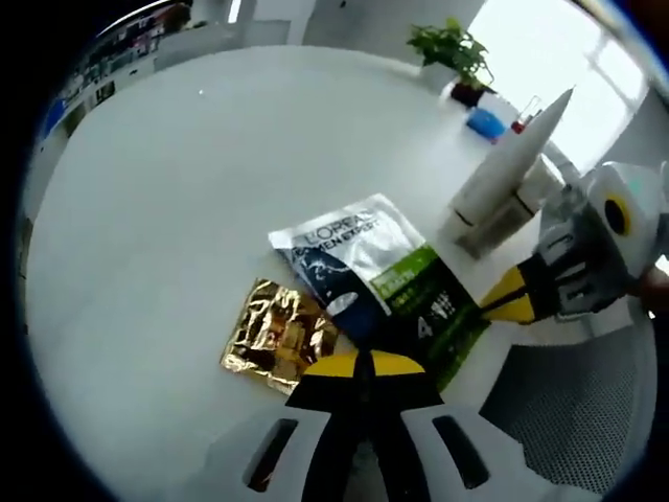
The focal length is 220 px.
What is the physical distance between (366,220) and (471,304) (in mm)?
115

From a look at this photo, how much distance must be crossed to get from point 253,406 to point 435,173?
1.012ft

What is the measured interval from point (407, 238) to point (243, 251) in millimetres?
132

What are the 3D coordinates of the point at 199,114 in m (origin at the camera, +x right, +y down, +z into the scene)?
(-0.225, -0.204, 0.205)

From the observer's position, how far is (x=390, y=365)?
85mm

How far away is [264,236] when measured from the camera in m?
0.151

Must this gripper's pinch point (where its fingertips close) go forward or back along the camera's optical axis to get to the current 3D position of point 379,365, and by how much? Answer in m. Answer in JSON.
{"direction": "back", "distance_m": 0.039}

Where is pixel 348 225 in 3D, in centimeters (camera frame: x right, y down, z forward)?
(-0.7, -2.6, 17.6)

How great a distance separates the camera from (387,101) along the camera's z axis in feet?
1.228

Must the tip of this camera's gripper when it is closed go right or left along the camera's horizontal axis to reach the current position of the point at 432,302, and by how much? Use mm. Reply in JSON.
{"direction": "right", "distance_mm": 59}

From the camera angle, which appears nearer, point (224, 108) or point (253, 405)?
point (253, 405)

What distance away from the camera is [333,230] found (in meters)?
0.169

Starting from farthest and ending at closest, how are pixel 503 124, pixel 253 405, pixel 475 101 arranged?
pixel 475 101 → pixel 503 124 → pixel 253 405

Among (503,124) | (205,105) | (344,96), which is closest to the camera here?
(205,105)

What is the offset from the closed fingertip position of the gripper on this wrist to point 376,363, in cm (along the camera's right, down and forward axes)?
(1.1, -0.5, -3.7)

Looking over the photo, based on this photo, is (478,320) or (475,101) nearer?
(478,320)

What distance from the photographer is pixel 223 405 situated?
0.294ft

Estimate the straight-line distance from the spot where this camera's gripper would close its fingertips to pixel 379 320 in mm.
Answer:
26

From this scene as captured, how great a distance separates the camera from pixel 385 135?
28.1cm

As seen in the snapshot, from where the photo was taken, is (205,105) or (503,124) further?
(503,124)

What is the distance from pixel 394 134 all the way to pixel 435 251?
0.205 metres

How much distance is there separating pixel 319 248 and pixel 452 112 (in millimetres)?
650

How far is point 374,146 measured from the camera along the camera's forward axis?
0.254 meters

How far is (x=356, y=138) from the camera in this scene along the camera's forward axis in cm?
25.3

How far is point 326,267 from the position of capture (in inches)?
5.91

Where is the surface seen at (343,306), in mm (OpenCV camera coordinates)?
(-9, 31, 139)

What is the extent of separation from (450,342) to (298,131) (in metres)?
0.269
